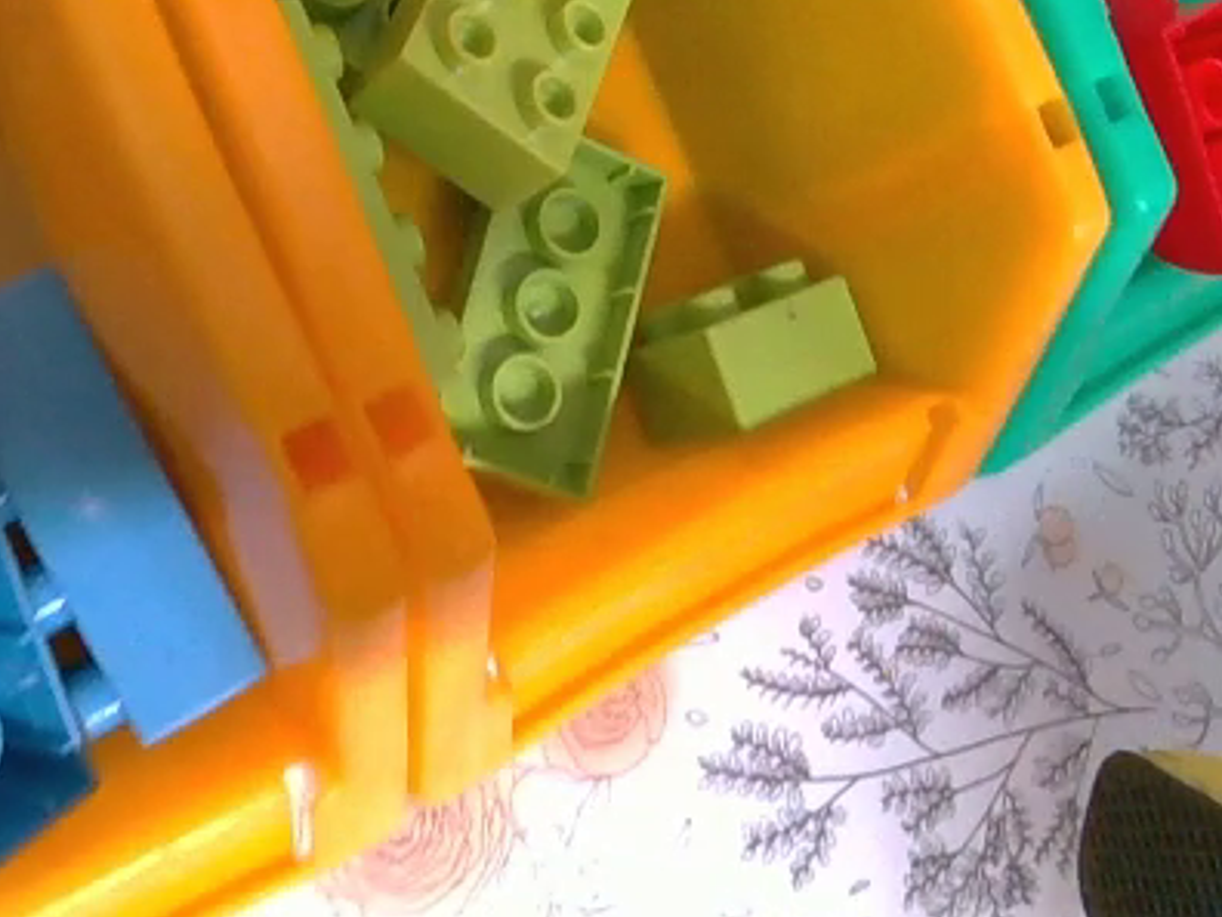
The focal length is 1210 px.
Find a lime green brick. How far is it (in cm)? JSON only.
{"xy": [563, 257], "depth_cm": 21.3}
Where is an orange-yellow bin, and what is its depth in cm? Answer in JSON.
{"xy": [837, 81], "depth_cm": 20.0}
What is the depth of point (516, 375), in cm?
20.9
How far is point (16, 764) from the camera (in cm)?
15.3
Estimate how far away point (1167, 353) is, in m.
0.24
